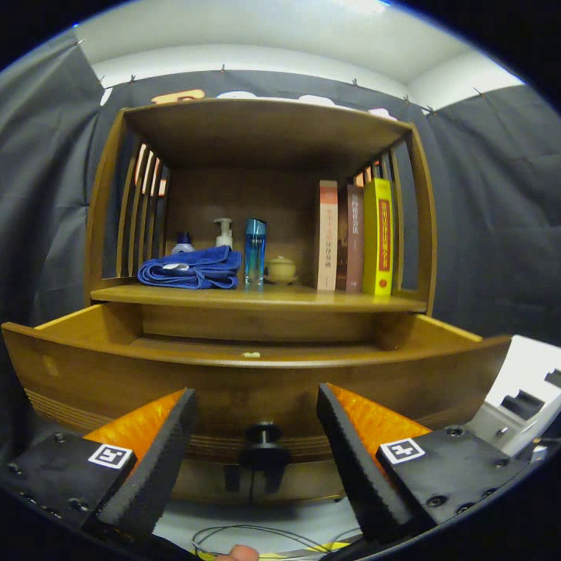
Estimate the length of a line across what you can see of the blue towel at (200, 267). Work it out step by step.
Real span ~ 19.2 cm
Edge pixels: (140, 267), (239, 267)
Span in the image = 239 - 140 = 99 px
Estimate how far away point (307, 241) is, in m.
0.711
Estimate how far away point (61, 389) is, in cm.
16.5
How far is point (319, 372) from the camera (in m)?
0.157
